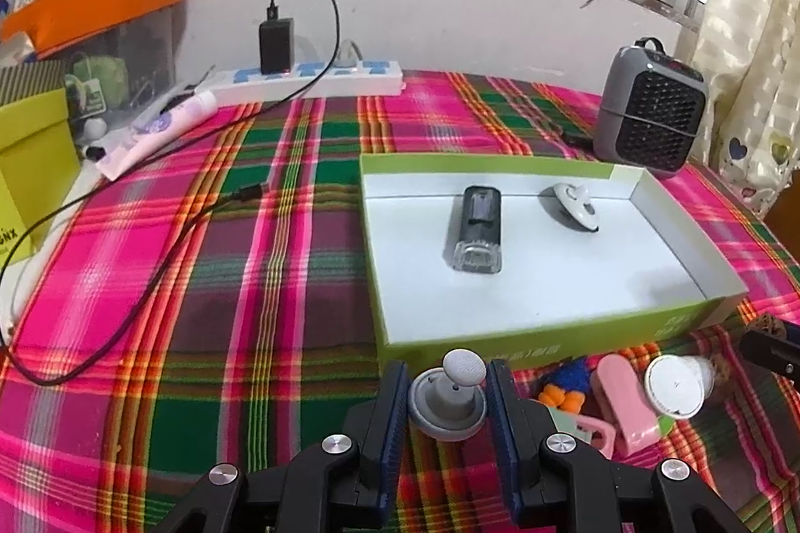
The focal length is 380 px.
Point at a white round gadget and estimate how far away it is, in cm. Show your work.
Location: (574, 196)
Endpoints: (564, 182), (596, 231)
Apparent span = √((596 - 564)² + (231 - 182)²) = 59 px
True span ≈ 4.2 cm
Depth = focal length · true span / apparent span = 380 · 4.2 / 59 = 27.1 cm
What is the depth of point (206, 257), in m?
0.20
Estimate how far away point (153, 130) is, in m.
0.26
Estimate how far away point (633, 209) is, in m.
0.30
